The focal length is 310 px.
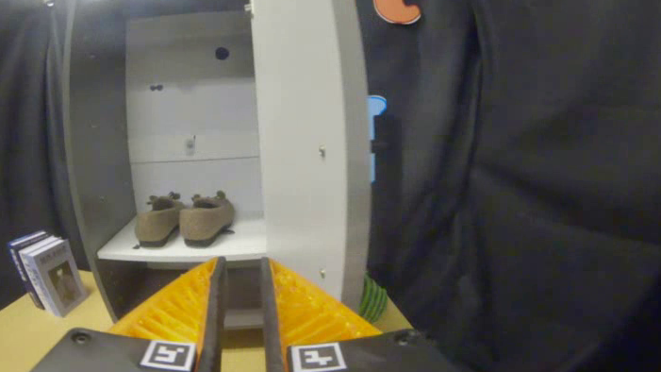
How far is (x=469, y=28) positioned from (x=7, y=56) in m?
1.600

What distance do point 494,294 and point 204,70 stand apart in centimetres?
121.9

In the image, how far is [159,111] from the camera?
675mm

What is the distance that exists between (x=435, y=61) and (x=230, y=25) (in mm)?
656

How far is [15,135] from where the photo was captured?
1.958 feet

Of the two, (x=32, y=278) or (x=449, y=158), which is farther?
(x=449, y=158)

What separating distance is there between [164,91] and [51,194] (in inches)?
24.52

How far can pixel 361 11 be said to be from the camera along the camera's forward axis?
0.881m

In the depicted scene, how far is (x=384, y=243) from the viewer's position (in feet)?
3.574

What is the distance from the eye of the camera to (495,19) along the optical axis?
776 mm

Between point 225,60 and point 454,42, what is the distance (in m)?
0.736

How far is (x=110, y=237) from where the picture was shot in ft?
1.703

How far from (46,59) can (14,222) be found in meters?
0.680

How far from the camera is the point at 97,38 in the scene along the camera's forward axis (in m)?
0.435

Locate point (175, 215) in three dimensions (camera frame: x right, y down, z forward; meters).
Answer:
(-0.306, 0.078, 0.569)

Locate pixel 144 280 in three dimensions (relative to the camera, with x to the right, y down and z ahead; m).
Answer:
(-0.469, 0.315, 0.686)

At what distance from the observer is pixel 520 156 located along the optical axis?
796 mm

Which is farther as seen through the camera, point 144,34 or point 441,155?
point 441,155

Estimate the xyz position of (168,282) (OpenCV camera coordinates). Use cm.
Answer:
(-40.5, 31.3, 70.5)

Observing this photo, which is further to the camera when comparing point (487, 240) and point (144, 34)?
point (487, 240)

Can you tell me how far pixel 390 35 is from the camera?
35.36 inches
